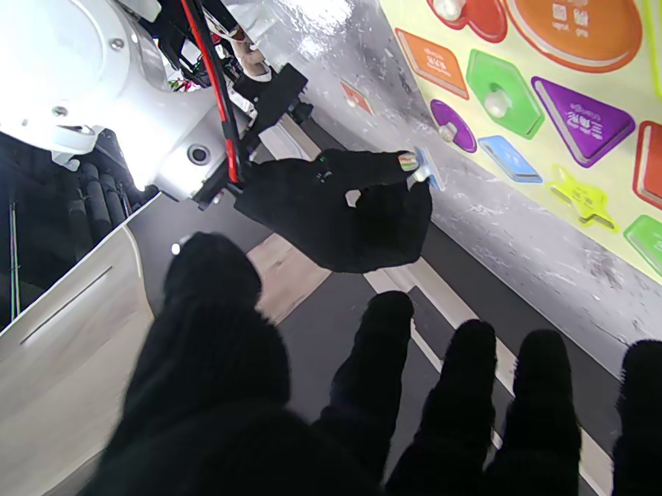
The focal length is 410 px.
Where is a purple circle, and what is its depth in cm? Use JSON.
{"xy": [445, 116], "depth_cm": 27.7}
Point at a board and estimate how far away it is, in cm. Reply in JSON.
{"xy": [651, 110], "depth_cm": 14.3}
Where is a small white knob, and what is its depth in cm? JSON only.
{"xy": [495, 101], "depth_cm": 21.7}
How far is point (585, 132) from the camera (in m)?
0.180
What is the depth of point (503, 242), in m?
0.373
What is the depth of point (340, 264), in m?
0.298
